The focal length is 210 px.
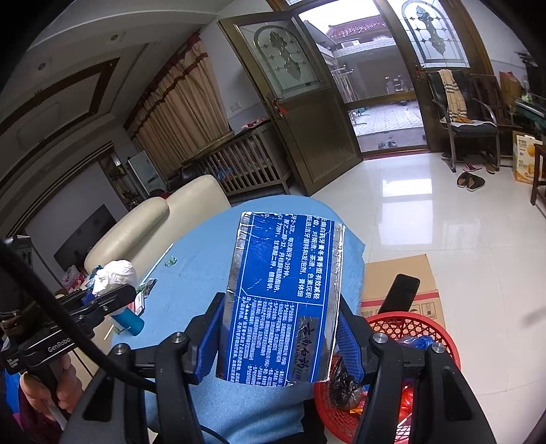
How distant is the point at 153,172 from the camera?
3.986 meters

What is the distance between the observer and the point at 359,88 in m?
1.930

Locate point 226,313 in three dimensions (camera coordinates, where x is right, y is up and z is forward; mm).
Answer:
(-22, -33, 89)

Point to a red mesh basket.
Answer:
(406, 328)

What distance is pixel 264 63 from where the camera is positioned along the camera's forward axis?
146.3 centimetres

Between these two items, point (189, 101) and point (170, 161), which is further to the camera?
point (170, 161)

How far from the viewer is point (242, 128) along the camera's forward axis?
2133 mm

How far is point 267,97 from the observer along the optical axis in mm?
1601

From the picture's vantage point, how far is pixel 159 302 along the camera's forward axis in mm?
582

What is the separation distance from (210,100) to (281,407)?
11.266 feet

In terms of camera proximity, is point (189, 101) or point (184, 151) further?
point (184, 151)

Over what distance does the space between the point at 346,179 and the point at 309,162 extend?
46.0 centimetres

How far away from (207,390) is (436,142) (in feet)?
9.366

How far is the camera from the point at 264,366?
8.5 centimetres

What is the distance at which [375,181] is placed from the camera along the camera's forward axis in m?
1.862

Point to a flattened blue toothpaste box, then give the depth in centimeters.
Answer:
[283,297], 9.1 centimeters

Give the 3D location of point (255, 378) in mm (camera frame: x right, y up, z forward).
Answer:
(-10, -65, 83)

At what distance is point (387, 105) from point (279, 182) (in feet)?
5.796

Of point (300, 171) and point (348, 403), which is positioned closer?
point (348, 403)
